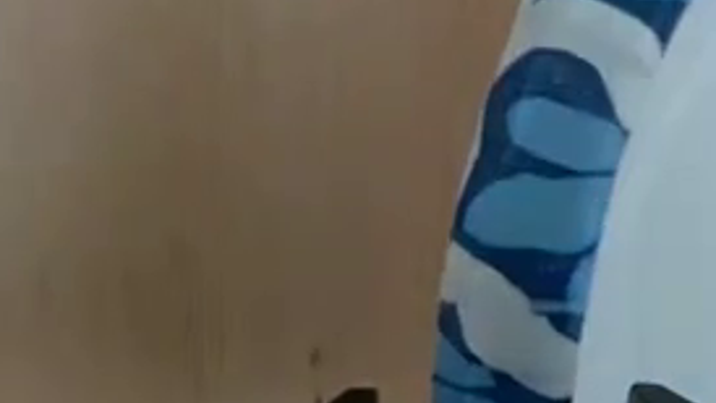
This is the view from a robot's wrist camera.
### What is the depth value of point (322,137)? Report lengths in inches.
4.2 in

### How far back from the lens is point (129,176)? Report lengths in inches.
4.0 in

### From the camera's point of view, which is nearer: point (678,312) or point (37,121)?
point (37,121)

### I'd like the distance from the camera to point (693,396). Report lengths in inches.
4.9 in

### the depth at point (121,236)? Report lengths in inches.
4.1 in

